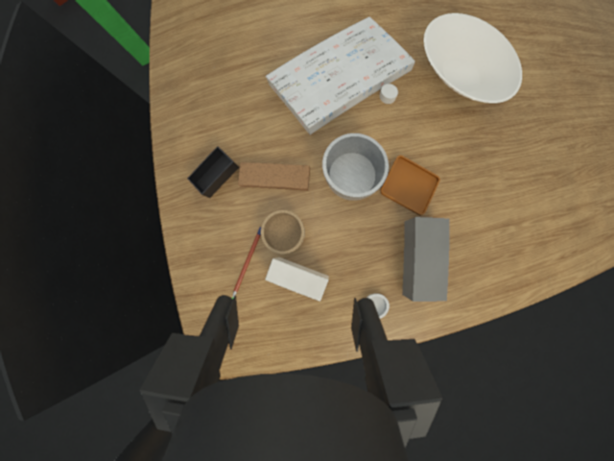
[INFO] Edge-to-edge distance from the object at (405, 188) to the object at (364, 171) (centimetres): 0.8 cm
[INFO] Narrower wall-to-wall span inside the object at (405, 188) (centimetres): 6.7 cm
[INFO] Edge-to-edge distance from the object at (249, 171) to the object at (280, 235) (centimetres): 3.7 cm
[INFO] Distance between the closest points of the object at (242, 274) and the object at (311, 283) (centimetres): 4.1 cm
